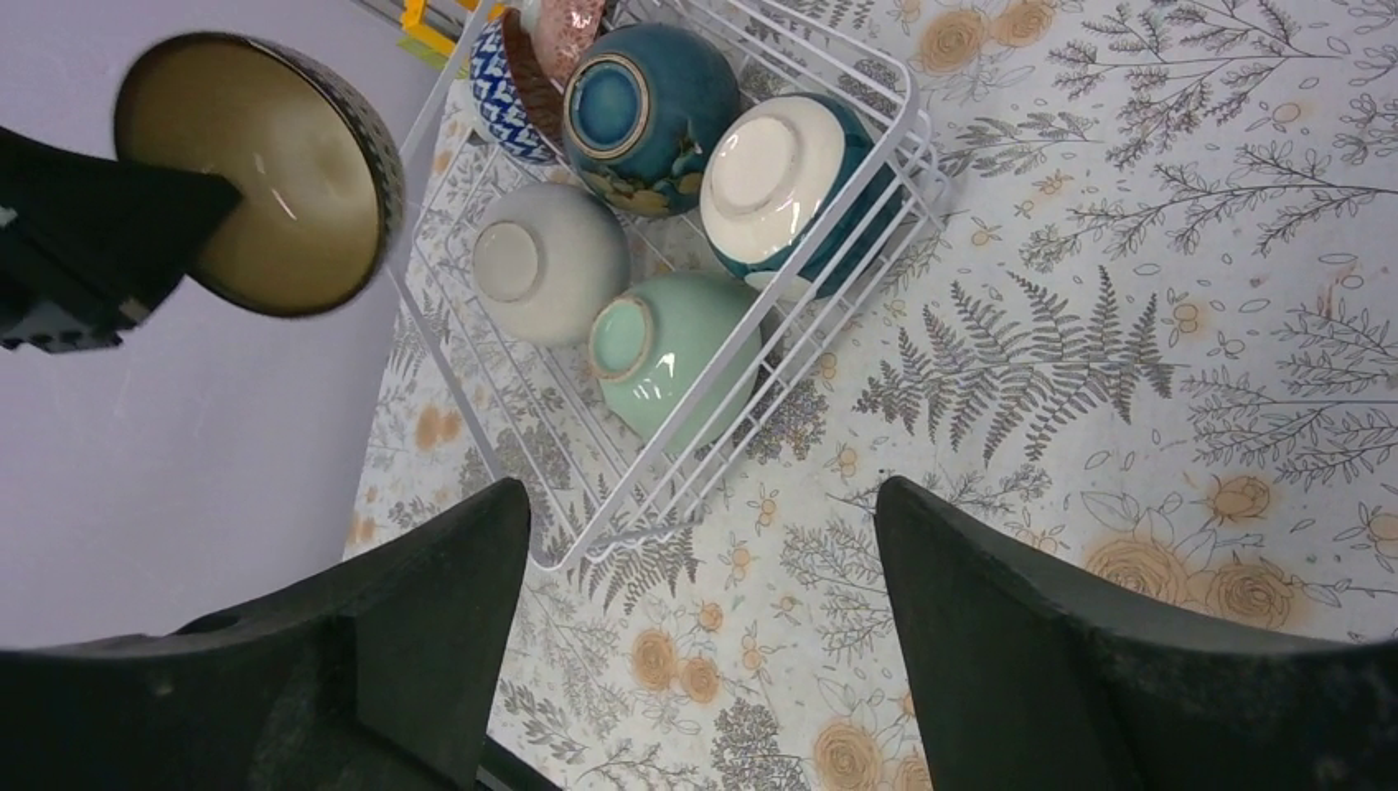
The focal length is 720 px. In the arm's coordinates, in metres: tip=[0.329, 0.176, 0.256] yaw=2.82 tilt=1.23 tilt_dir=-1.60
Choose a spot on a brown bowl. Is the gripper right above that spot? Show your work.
Brown bowl: pixel (234, 111)
Going straight down, the gripper lands at: (1042, 542)
Offset right in the picture ≈ -0.221 m
Offset up in the picture ≈ 0.175 m
Picture right, in the arm's axes = (cos(yaw), sin(yaw)) = (cos(2.82), sin(2.82)) = (-0.949, 0.316)
Picture up, in the arm's axes = (-sin(yaw), cos(yaw)) = (-0.316, -0.949)
Move = offset right × picture right + offset up × picture up = -0.221 × (-0.949, 0.316) + 0.175 × (-0.316, -0.949) = (0.154, -0.236) m
Target = tip + move = (0.329, 0.176) + (0.154, -0.236) = (0.483, -0.060) m
Length of the move = √(0.154² + (-0.236)²) = 0.282 m
Lined up (within 0.02 m)? 0.282 ≥ 0.02, so no
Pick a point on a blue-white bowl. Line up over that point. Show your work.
Blue-white bowl: pixel (793, 149)
Going straight down, the gripper lands at: (1042, 542)
Offset right in the picture ≈ -0.071 m
Offset up in the picture ≈ 0.194 m
Picture right, in the arm's axes = (cos(yaw), sin(yaw)) = (cos(2.82), sin(2.82)) = (-0.949, 0.316)
Picture up, in the arm's axes = (-sin(yaw), cos(yaw)) = (-0.316, -0.949)
Move = offset right × picture right + offset up × picture up = -0.071 × (-0.949, 0.316) + 0.194 × (-0.316, -0.949) = (0.006, -0.207) m
Target = tip + move = (0.329, 0.176) + (0.006, -0.207) = (0.335, -0.031) m
Length of the move = √(0.006² + (-0.207)²) = 0.207 m
Lined up already (within 0.02 m)? 0.207 ≥ 0.02, so no
